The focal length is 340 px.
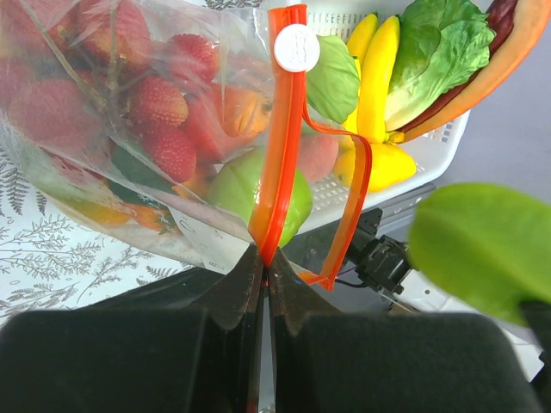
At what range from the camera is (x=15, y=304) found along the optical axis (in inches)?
13.35

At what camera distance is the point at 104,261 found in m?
0.377

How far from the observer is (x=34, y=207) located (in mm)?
309

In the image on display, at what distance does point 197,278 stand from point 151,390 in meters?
0.461

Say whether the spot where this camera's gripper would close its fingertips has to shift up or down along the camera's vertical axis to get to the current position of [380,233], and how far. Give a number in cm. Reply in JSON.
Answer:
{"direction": "down", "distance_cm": 3.4}

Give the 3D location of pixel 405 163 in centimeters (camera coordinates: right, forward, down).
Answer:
(17.7, 43.5, -5.9)

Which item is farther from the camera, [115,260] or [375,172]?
[375,172]

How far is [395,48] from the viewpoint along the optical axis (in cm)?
38.3

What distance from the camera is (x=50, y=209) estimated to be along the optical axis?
0.318m

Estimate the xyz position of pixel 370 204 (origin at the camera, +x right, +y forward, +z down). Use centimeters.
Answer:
(13.3, 44.2, -0.7)

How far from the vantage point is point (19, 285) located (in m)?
0.334

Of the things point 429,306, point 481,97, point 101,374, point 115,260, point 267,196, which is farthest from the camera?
point 429,306

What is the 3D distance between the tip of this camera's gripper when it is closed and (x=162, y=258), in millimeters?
306

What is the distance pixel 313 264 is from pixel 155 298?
29.2 cm

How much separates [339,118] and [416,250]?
8.12 inches

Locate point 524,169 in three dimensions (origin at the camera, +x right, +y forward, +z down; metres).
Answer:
(0.473, 0.617, -0.075)

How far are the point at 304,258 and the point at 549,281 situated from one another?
46.9cm

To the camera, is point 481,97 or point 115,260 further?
point 481,97

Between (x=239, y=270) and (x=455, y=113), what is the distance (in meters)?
0.479

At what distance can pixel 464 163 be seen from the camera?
70.3 centimetres

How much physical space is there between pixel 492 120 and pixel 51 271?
75.2 cm

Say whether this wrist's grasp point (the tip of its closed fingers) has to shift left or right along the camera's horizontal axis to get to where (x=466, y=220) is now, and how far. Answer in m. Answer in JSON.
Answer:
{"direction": "right", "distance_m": 0.092}

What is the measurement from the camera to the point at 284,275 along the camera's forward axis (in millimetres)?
103

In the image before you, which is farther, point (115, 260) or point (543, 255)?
point (115, 260)

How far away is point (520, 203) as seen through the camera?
0.151m

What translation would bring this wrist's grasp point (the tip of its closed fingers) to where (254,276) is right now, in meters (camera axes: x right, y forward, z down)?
(-0.003, -0.046, 0.002)

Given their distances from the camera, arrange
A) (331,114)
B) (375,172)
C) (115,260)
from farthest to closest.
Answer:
(375,172)
(115,260)
(331,114)
